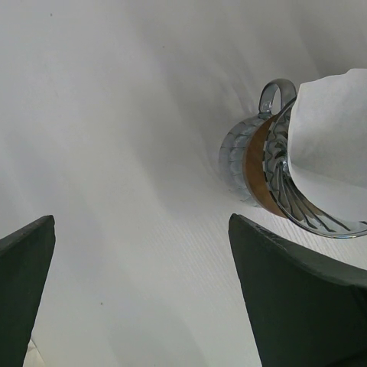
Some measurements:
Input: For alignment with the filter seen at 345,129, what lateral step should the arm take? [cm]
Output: right by 15.5 cm
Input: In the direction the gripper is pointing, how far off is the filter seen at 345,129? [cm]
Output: 9.5 cm
